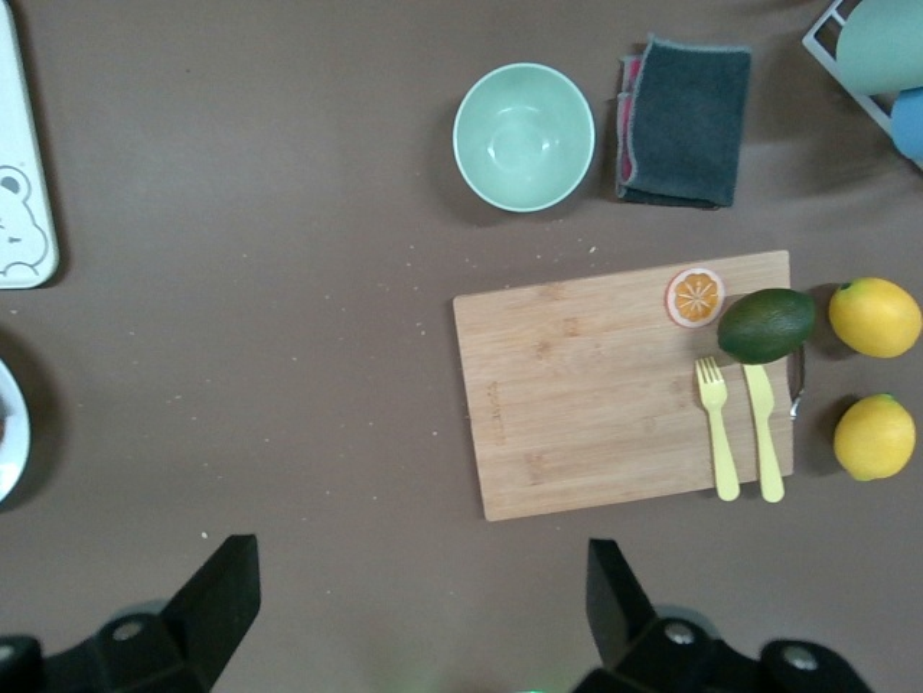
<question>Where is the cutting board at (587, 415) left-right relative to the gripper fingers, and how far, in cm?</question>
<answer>Should be 13.8 centimeters right.</answer>
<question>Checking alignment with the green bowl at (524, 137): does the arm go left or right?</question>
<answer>The green bowl at (524, 137)? right.</answer>
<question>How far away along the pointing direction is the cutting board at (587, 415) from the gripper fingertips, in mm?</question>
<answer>Around 395 millimeters to go.</answer>
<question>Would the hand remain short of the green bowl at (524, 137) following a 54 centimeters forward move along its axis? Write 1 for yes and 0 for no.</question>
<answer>0</answer>
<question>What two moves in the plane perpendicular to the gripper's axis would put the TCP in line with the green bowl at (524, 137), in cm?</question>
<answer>It's 6.8 centimeters right and 21.0 centimeters up.</answer>
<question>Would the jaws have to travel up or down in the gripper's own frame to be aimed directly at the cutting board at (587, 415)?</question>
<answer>It's down.</answer>
